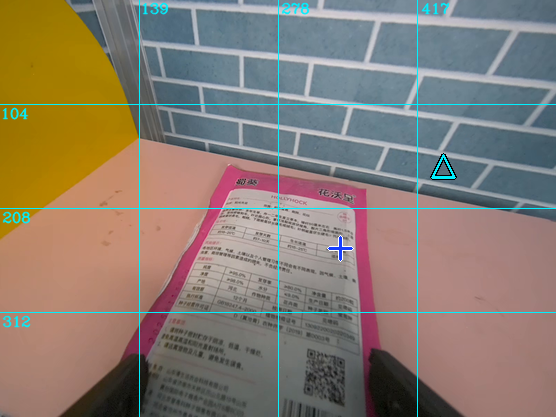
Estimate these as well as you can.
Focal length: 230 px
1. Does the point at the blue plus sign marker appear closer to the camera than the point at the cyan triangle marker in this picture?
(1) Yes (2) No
1
